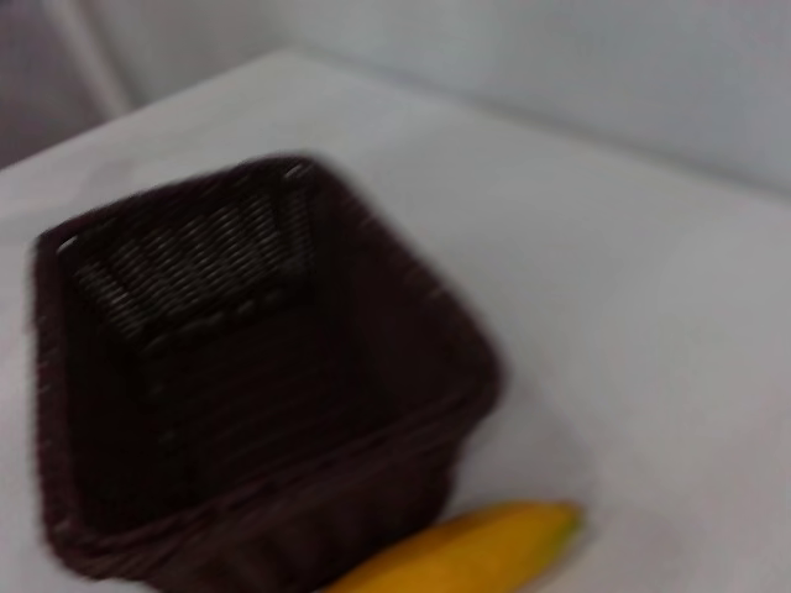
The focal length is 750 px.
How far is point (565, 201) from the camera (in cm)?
64.8
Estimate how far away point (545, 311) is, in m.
0.540
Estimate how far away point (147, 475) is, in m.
0.425
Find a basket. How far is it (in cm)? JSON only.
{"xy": [265, 386], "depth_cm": 51.6}
